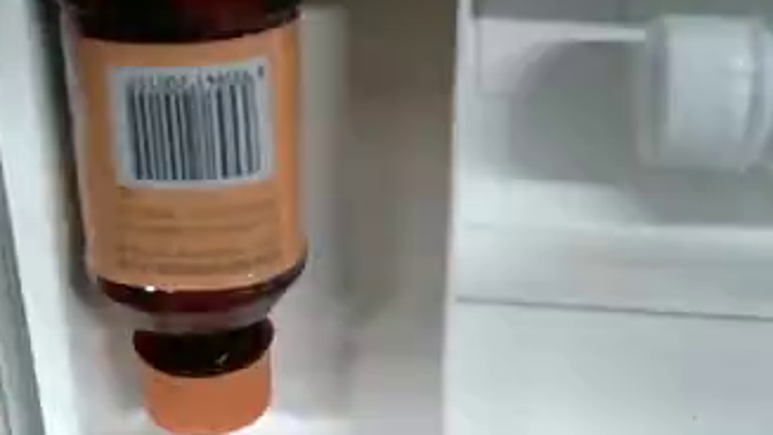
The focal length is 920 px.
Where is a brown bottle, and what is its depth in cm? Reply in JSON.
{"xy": [180, 29], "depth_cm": 15.5}
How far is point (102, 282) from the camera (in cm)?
17.9
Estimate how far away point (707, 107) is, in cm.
16.3
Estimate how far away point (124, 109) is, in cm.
16.1
